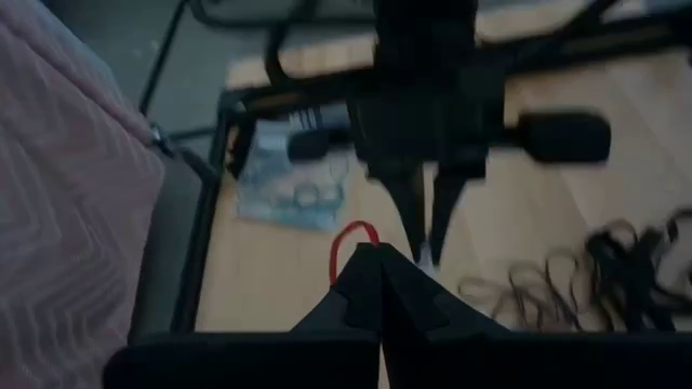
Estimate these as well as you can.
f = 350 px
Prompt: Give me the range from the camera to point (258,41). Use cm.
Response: 209.5 cm.

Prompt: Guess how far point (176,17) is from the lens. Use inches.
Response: 96.9 in.

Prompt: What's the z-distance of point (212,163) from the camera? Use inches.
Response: 21.2 in.

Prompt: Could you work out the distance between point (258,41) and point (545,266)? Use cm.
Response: 212.9 cm.

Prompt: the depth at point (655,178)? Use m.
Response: 0.412 m.

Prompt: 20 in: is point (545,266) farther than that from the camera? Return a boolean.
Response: False

